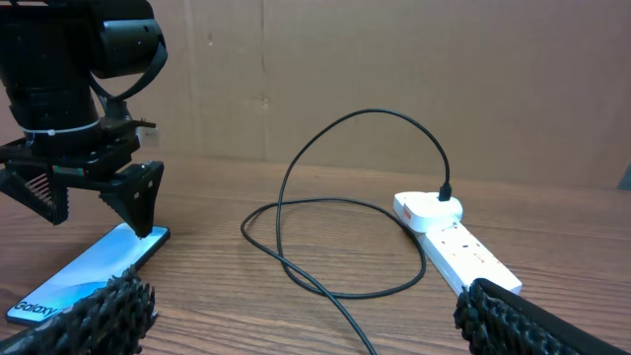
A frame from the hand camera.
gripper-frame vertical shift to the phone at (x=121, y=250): 165 millimeters down
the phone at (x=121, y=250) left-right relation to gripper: left
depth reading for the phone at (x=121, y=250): 376 millimeters
